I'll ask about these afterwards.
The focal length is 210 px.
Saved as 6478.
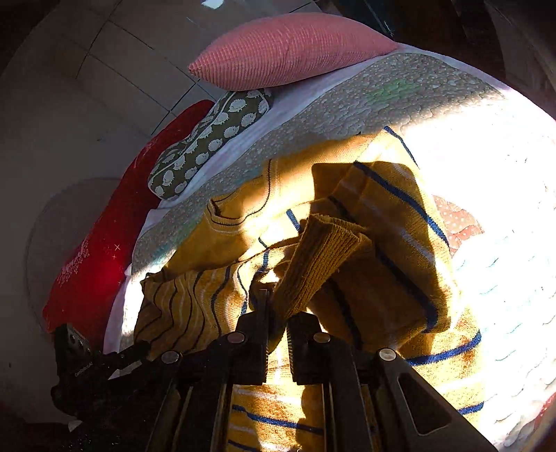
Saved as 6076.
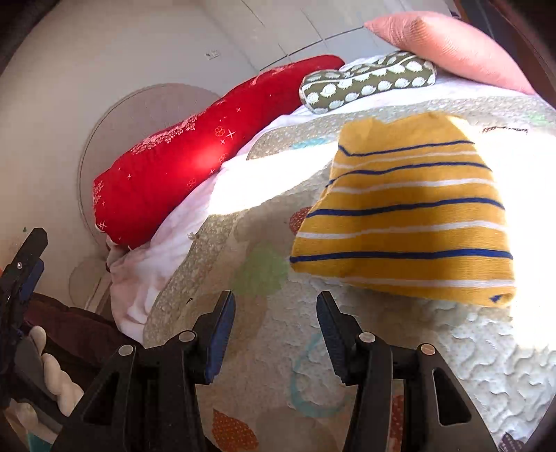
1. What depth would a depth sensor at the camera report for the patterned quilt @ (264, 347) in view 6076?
The z-distance from the camera to the patterned quilt @ (264, 347) in view 6076 is 19.6 cm.
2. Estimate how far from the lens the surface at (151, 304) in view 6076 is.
Relative to the camera, the surface at (151, 304) in view 6076 sits at a depth of 35.3 cm.
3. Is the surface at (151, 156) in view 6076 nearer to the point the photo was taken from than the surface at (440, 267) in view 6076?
no
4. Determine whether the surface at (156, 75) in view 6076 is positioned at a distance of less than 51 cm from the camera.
no
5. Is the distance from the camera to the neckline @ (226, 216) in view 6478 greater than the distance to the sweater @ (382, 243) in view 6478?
yes
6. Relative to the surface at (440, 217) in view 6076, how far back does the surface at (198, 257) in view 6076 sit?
Seen from the camera, the surface at (198, 257) in view 6076 lies further off than the surface at (440, 217) in view 6076 by about 26.1 cm.
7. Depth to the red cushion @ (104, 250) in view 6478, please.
Relative to the camera, the red cushion @ (104, 250) in view 6478 sits at a depth of 55.3 cm.
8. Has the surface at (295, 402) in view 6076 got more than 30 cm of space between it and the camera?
no
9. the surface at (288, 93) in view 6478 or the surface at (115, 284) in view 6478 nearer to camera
Of the surface at (288, 93) in view 6478 and the surface at (115, 284) in view 6478, nearest the camera position is the surface at (288, 93) in view 6478.
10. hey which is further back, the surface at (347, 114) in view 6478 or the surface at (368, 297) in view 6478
Comparing the surface at (368, 297) in view 6478 and the surface at (347, 114) in view 6478, the more distant object is the surface at (347, 114) in view 6478.
